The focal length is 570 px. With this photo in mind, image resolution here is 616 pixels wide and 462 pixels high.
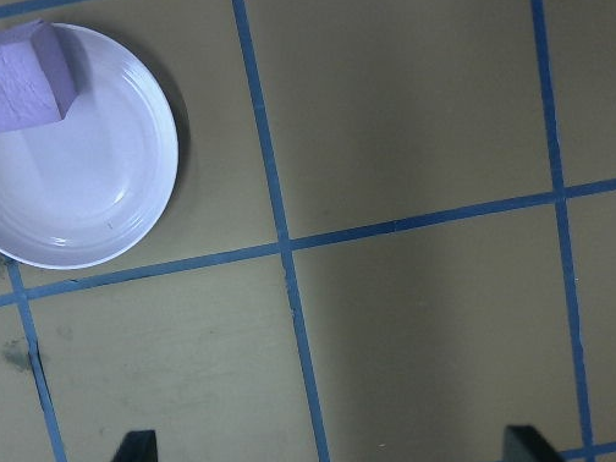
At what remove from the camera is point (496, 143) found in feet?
1.603

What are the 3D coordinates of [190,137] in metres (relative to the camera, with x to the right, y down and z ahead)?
(-0.101, -0.080, 0.481)

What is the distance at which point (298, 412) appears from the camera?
515 mm

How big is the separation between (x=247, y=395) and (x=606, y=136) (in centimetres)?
38.6

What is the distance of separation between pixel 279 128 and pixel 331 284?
0.469ft

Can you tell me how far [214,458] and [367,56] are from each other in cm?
38.4

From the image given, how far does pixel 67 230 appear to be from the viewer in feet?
1.588

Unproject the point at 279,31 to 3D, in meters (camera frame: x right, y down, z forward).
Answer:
(-0.024, -0.167, 0.472)

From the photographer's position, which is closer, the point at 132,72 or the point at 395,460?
the point at 132,72

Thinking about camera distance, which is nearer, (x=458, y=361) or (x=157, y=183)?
(x=157, y=183)

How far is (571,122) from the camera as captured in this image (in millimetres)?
488

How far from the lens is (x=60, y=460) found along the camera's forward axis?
516mm

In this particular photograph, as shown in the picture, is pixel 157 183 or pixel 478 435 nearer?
pixel 157 183

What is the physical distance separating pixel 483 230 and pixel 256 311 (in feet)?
0.693

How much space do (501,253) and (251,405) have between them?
0.261 m

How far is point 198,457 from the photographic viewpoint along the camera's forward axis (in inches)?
20.42

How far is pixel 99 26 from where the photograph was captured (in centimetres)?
46.8

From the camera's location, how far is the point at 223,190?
0.488 meters

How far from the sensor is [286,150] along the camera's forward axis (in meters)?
0.485

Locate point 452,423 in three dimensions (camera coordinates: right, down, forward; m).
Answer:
(0.132, 0.176, 0.520)

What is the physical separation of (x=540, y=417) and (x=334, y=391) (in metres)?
0.189
